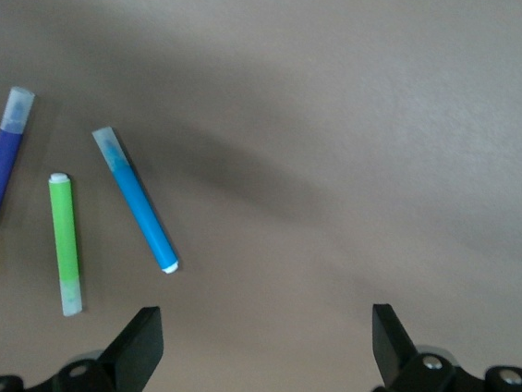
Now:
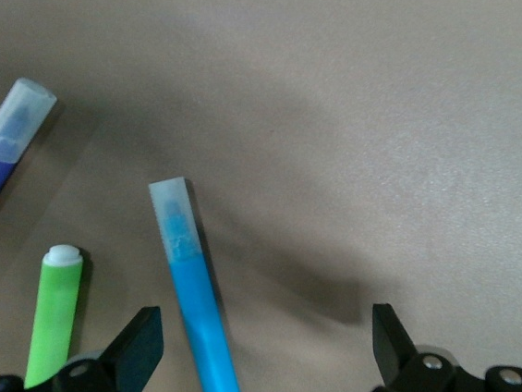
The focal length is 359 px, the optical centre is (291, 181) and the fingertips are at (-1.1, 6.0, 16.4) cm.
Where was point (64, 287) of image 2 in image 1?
[63, 195]
